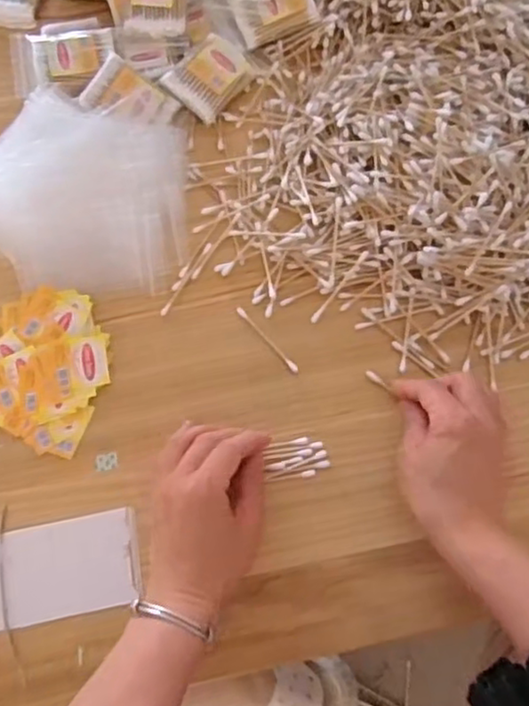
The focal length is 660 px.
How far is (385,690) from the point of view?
0.88 m

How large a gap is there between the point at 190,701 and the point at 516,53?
0.69m

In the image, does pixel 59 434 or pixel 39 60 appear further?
pixel 39 60

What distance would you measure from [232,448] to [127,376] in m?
0.12

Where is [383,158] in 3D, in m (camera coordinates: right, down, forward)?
(0.095, -0.156, 0.520)

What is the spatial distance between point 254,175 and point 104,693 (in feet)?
1.28

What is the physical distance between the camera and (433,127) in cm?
52.0

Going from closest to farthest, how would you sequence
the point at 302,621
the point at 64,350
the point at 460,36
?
1. the point at 302,621
2. the point at 64,350
3. the point at 460,36

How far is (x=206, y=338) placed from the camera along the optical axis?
51.4 cm

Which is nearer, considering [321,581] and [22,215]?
[321,581]

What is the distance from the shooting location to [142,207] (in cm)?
51.8

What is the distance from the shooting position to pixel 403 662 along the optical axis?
906 mm

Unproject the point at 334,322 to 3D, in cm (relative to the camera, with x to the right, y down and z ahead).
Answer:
(5.4, -2.5, 51.3)

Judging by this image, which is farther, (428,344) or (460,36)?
(460,36)

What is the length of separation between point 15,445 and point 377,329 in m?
0.28

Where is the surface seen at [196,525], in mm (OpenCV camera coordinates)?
(-43, 105, 409)

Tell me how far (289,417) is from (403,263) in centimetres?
15.0

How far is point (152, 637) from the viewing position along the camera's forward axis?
38.4cm

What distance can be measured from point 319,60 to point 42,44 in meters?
0.25

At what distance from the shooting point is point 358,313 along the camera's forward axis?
1.687 feet

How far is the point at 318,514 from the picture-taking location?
46.7 cm

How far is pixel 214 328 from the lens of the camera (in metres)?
0.52

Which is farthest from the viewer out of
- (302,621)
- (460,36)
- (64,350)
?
(460,36)
